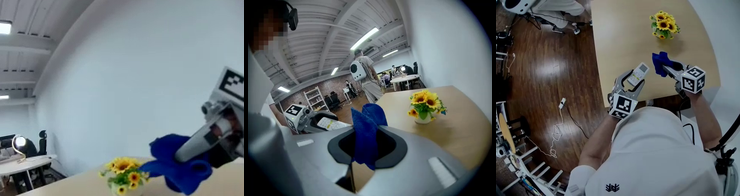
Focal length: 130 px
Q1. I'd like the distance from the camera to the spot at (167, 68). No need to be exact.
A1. 3 ft

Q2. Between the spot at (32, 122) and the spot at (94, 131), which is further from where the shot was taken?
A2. the spot at (32, 122)

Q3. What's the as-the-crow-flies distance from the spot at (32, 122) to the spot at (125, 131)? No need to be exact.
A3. 15 ft

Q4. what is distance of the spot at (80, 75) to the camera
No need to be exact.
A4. 6 ft

